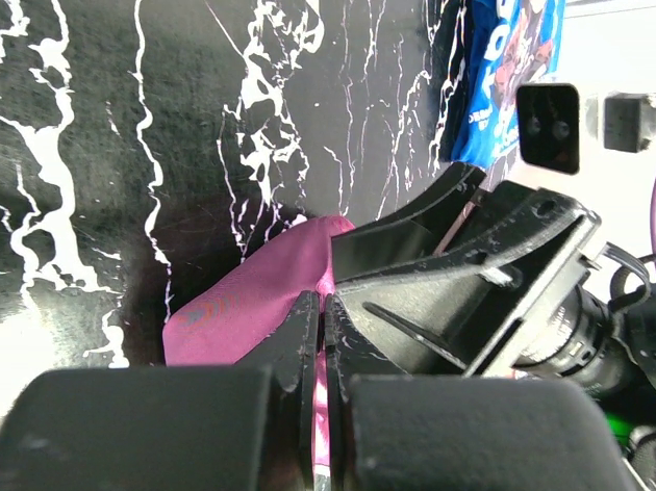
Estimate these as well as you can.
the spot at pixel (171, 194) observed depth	17.9 centimeters
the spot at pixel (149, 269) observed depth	17.8 centimeters
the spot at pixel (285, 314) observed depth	15.0 centimeters
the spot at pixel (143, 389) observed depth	3.4 centimeters
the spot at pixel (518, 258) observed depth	14.9 centimeters
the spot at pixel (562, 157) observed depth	19.0 centimeters
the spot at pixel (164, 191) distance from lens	17.6 centimeters
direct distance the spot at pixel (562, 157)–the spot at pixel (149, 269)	19.7 centimeters
